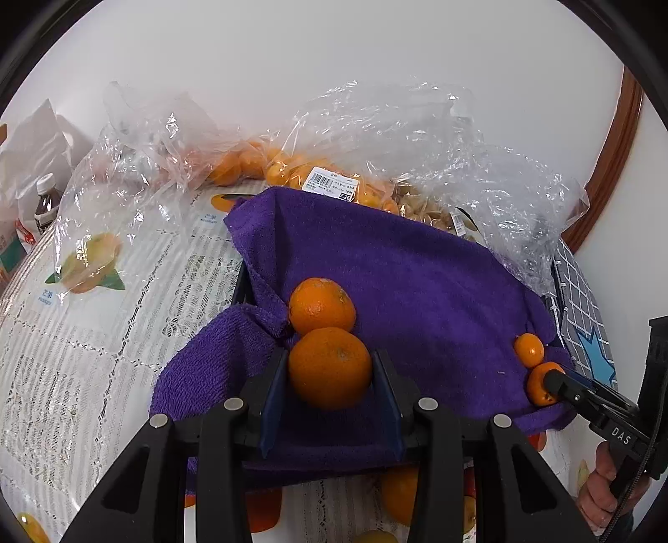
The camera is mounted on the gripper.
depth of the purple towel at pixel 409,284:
23.1 cm.
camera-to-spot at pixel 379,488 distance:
11.1 cm.
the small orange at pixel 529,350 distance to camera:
18.9 cm.
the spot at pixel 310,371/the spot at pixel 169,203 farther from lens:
The spot at pixel 169,203.
